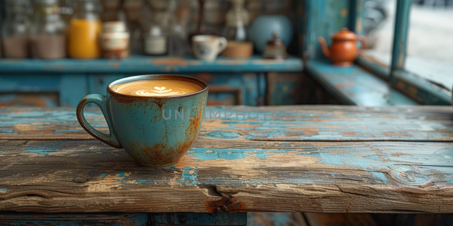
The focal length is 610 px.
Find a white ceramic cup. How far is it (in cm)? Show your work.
Location: (208, 46)
Edge pixels: (192, 48), (226, 45)
Size in the image = √((226 − 192)² + (48 − 45)²) = 34 px
Physical size ≈ 11.0 cm
Distance = focal length × physical size / size in the image = 610 × 11.0 / 34 = 197.4 cm
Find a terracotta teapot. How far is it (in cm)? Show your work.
Location: (343, 47)
Edge pixels: (324, 54), (365, 39)
Size in the image = √((365 − 324)² + (54 − 39)²) = 44 px
Physical size ≈ 13.4 cm
Distance = focal length × physical size / size in the image = 610 × 13.4 / 44 = 185.8 cm
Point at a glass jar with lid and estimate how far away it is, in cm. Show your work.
Location: (155, 41)
Edge pixels: (154, 24), (156, 54)
Size in the image = √((156 − 154)² + (54 − 24)²) = 30 px
Physical size ≈ 10.3 cm
Distance = focal length × physical size / size in the image = 610 × 10.3 / 30 = 209.4 cm
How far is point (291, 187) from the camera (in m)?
0.961
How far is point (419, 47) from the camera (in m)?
1.676
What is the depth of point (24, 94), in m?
1.995
